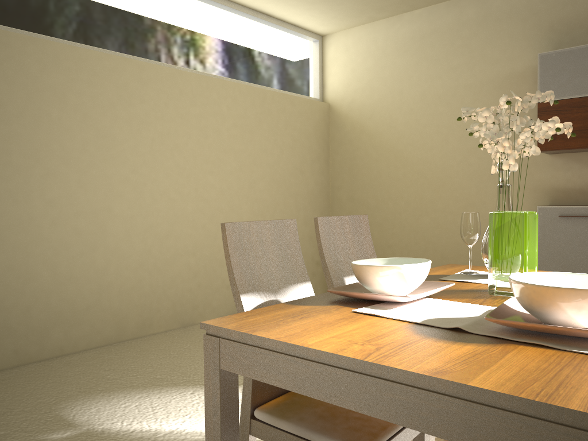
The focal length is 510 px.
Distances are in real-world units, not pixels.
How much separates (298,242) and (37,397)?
6.56ft

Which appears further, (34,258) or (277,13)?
(277,13)

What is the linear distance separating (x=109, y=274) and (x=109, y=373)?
2.88ft

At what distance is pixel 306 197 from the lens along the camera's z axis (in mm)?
5610

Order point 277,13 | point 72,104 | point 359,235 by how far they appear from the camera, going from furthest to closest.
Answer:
point 277,13, point 72,104, point 359,235

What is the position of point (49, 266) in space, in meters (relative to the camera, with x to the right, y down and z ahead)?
(-1.70, 0.32, 3.53)

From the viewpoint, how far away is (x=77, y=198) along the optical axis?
12.0ft

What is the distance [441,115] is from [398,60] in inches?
31.1

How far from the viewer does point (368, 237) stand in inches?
87.7

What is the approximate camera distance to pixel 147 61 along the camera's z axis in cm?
420

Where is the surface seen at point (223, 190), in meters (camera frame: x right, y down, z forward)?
(-0.66, -0.28, 4.70)

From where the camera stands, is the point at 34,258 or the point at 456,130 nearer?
the point at 34,258

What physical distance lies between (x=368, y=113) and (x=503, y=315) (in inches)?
182

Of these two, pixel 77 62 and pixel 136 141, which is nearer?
pixel 77 62

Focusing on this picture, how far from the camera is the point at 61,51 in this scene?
11.7ft

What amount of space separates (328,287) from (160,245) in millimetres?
2560

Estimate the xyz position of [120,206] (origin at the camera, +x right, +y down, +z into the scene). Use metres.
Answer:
(-1.34, -0.11, 3.93)

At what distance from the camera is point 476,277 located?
1.86 m

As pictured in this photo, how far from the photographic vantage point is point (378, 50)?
5445 mm

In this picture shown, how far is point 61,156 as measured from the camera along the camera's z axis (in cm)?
358

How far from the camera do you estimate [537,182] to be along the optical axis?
175 inches

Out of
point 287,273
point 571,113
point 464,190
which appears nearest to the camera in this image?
point 287,273

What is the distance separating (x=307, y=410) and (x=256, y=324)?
1.34ft
